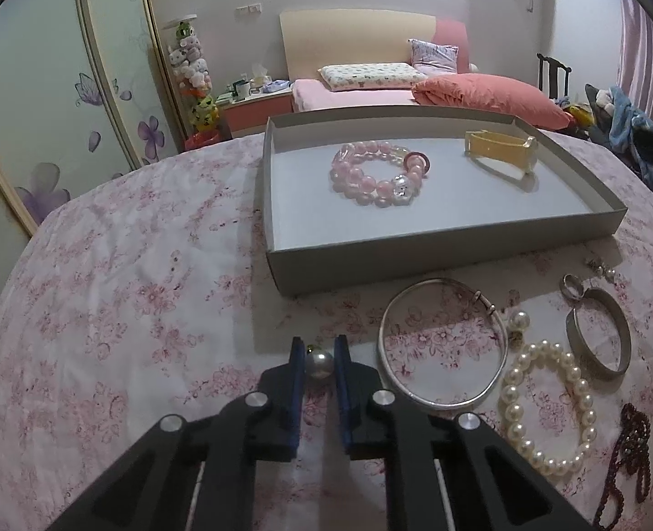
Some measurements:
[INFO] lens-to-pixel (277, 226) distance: 7.4 inches
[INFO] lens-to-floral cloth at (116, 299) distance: 6.3 inches
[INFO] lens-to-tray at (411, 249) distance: 5.3 inches
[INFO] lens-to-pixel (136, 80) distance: 42.1 inches
